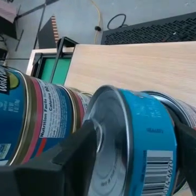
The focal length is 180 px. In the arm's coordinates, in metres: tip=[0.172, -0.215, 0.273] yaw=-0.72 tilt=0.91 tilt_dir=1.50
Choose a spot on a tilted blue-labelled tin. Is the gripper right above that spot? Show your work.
Tilted blue-labelled tin: at (133, 144)
Where the gripper would land: (136, 129)
Offset right in the picture: about 0.011 m
Offset up in the picture: about -0.011 m
Picture right, in the arm's axes = (cos(yaw), sin(yaw)) = (cos(-0.72), sin(-0.72)) = (0.752, -0.659)
Picture up, in the arm's axes = (-sin(yaw), cos(yaw)) = (0.659, 0.752)
Move = offset right * picture right + offset up * picture up = 0.011 * (0.752, -0.659) + (-0.011) * (0.659, 0.752) = (0.001, -0.016) m
New position = tip + move = (0.172, -0.215) + (0.001, -0.016) = (0.173, -0.231) m
Length of the move = sqrt(0.001^2 + (-0.016)^2) = 0.016 m
Lined up (within 0.02 m)? 0.016 < 0.02, so yes
